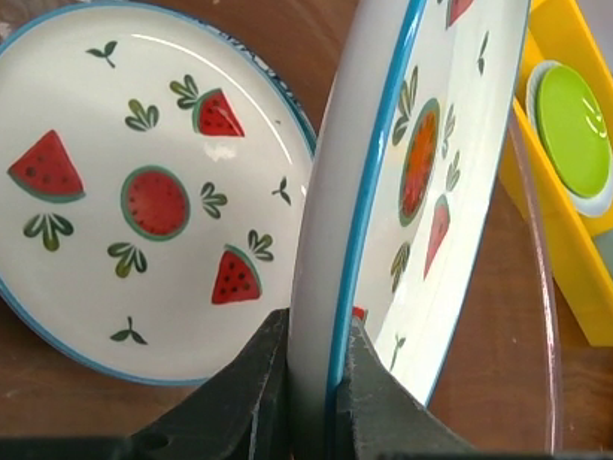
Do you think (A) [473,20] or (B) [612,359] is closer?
(A) [473,20]

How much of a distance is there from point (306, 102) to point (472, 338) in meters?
0.249

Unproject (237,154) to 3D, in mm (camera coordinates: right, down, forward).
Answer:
(-41, -45, 355)

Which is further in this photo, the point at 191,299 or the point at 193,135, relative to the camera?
the point at 193,135

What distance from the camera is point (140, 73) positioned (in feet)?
1.062

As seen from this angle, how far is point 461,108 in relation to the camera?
22.6cm

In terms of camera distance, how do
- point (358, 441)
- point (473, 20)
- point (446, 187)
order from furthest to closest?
point (446, 187), point (473, 20), point (358, 441)

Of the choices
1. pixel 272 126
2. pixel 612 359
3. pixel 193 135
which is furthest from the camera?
pixel 612 359

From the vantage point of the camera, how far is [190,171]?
13.11 inches

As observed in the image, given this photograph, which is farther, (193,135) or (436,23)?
(193,135)

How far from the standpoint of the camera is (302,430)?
10.3 cm

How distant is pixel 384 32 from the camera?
0.308 feet

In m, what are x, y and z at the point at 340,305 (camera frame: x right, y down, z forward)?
(0.006, 0.013, 0.097)

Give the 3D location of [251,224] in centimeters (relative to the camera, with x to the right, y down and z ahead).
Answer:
(-3.2, -0.3, 35.1)

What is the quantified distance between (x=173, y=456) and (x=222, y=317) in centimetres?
25.8

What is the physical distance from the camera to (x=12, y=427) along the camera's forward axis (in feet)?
0.934

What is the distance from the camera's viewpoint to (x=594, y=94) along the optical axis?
68.6 centimetres

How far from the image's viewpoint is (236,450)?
68 millimetres

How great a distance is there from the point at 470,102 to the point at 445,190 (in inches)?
1.49

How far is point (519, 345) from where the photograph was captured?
21.45 inches

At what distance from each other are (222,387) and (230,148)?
271 millimetres

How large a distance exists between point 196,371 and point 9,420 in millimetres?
89

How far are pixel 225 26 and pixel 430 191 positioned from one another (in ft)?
0.863
